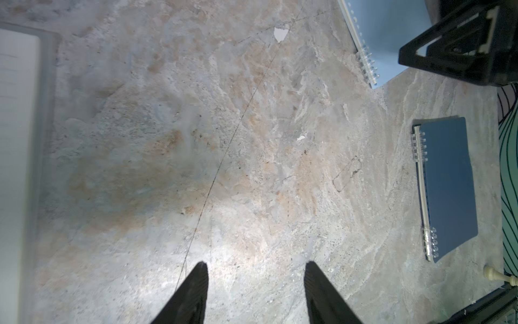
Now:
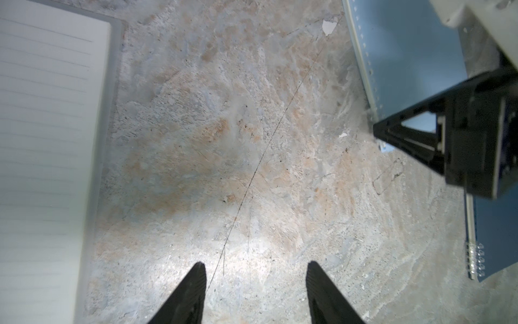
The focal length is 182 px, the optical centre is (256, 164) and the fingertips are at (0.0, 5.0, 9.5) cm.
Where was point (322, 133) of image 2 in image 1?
[280, 137]
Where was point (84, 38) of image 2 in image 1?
[9, 54]
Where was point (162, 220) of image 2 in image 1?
[115, 240]
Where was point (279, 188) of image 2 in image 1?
[240, 195]
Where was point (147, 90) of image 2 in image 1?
[89, 105]
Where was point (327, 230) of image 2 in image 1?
[291, 230]
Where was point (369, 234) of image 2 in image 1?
[332, 230]
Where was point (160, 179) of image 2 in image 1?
[110, 198]
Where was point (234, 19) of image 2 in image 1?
[182, 28]
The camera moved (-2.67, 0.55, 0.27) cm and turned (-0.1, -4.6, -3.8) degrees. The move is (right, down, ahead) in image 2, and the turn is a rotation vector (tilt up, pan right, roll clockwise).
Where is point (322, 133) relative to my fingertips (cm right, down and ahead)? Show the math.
In image 1: (280, 137)
Lens distortion: small
Corrected for the turn = (280, 137) rotated by (0.1, 4.6, 3.8) degrees = (297, 138)
Parallax in x = 297 - 322 = -25 px
Pixels from centre = 297 - 256 = 41 px
Depth = (focal length * move right - pixels from centre * move ahead) / parallax = (182 * (-2.67) - 41 * 0.27) / (-25) = (-485.94 - 11.07) / (-25) = -497.01 / (-25) = 19.9 cm
Right of the camera ≈ 7.2 cm
Down from the camera ≈ -3.2 cm
Offset = (right, down, depth) - fingertips = (7.2, -3.2, 19.9) - (0.0, 5.0, 9.5) = (7.2, -8.2, 10.4) cm
Would closing now pinch that exact spot? no
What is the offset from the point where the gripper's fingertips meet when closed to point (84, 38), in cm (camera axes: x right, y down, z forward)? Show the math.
In image 1: (9, 54)
Lens distortion: small
Corrected for the turn = (9, 54) rotated by (0.1, 4.6, 3.8) degrees = (53, 50)
Parallax in x = 53 - 84 = -31 px
Pixels from centre = 53 - 256 = -203 px
Depth = (focal length * move right - pixels from centre * move ahead) / parallax = (182 * (-2.67) - (-203) * 0.27) / (-31) = (-485.94 - (-54.81)) / (-31) = -431.13 / (-31) = 13.9 cm
Right of the camera ≈ -13.1 cm
Down from the camera ≈ -9.0 cm
Offset = (right, down, depth) - fingertips = (-13.1, -9.0, 13.9) - (0.0, 5.0, 9.5) = (-13.1, -14.0, 4.4) cm
Would closing now pinch that exact spot? no
